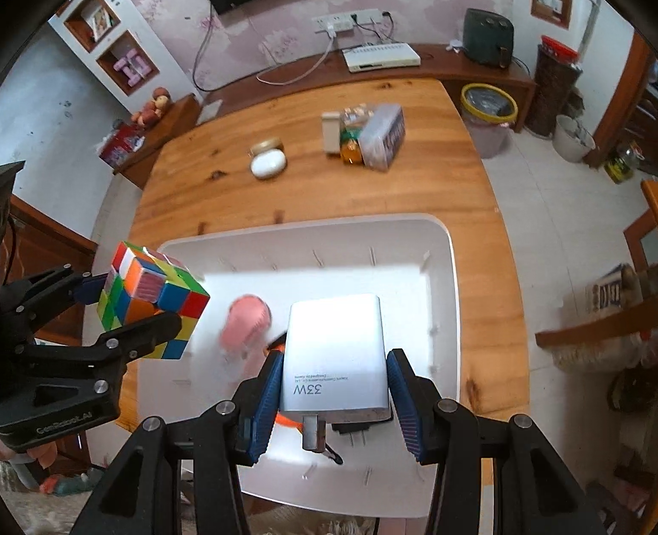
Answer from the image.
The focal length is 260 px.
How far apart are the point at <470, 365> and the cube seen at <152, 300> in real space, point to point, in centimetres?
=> Close to 27.1 centimetres.
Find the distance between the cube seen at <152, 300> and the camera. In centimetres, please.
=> Roughly 11.9 centimetres from the viewpoint.
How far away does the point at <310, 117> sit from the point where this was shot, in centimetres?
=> Roughly 40.3 centimetres from the viewpoint.
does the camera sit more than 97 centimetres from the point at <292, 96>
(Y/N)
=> N
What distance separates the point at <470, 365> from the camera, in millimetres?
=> Close to 222 millimetres.
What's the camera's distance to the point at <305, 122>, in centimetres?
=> The depth is 40.2 centimetres.
